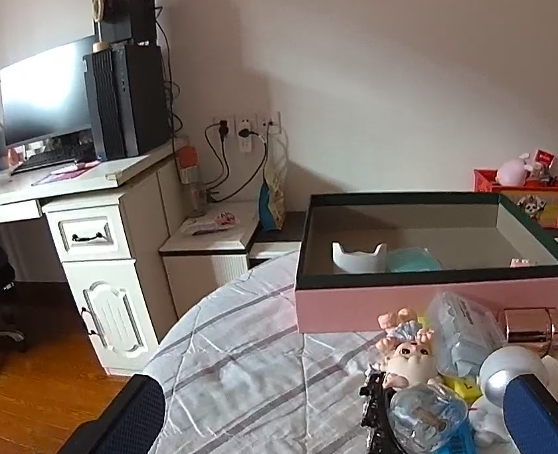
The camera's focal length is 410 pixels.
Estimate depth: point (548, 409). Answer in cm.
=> ~7.4 cm
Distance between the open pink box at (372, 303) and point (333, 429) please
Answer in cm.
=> ~12.7 cm
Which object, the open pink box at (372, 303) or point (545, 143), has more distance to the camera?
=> point (545, 143)
